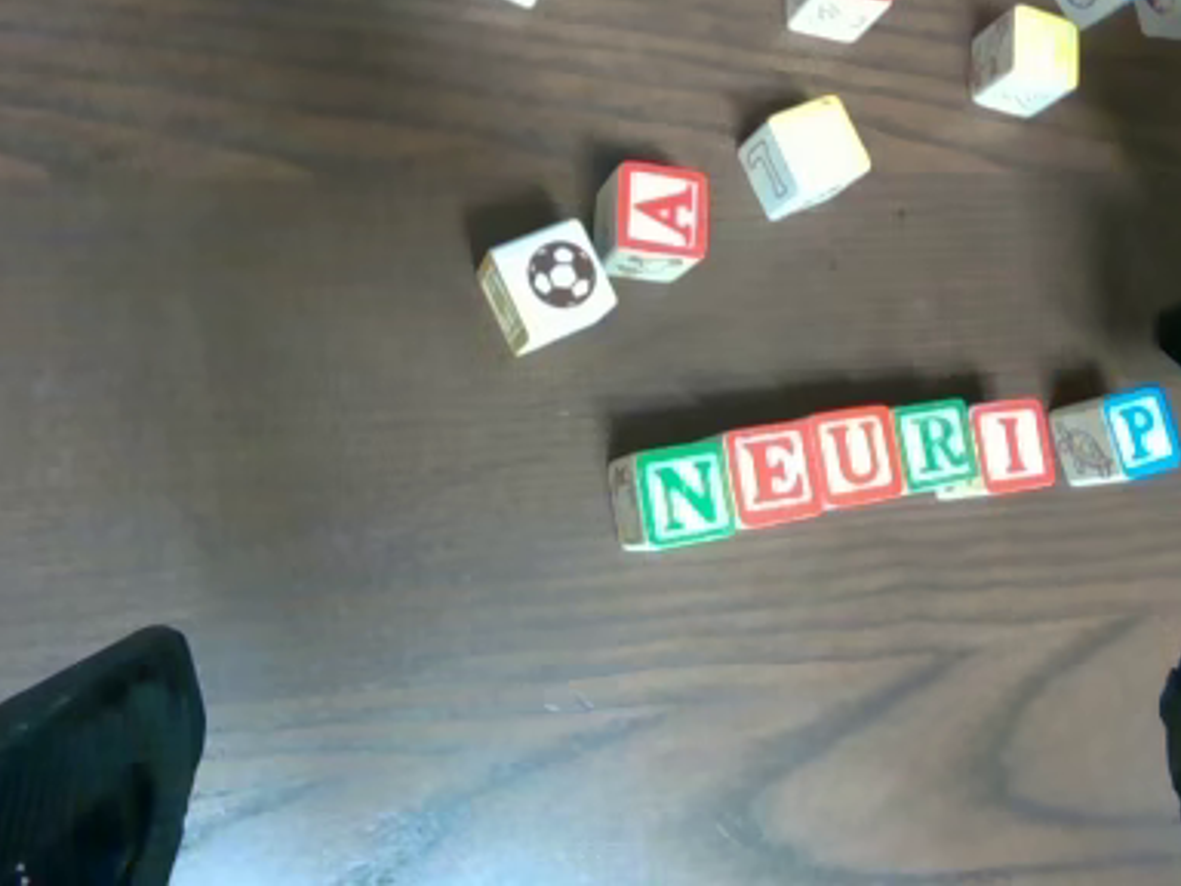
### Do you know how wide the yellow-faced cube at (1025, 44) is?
4.0 cm

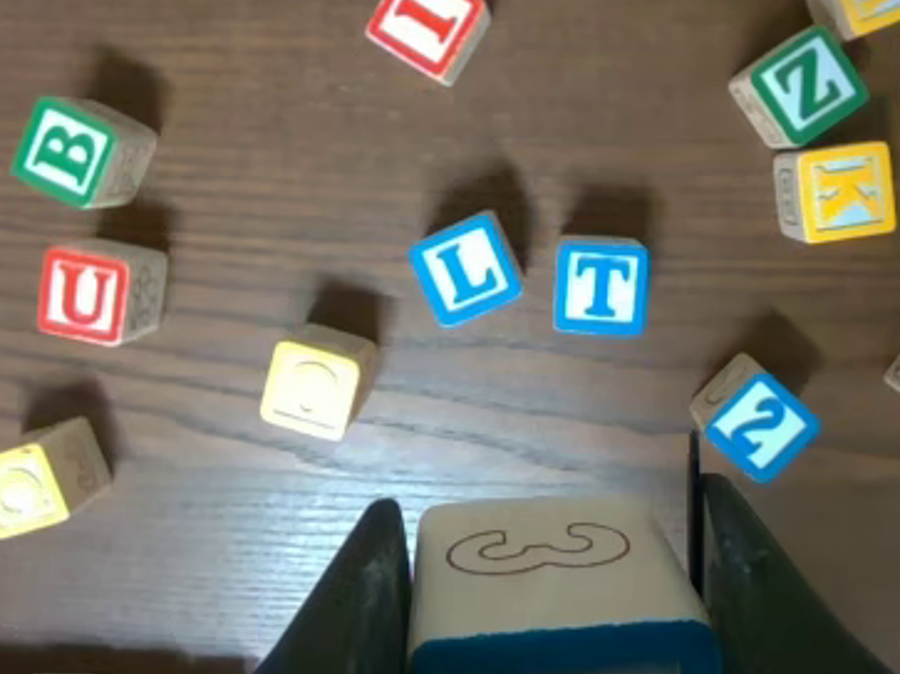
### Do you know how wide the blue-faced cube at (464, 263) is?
3.2 cm

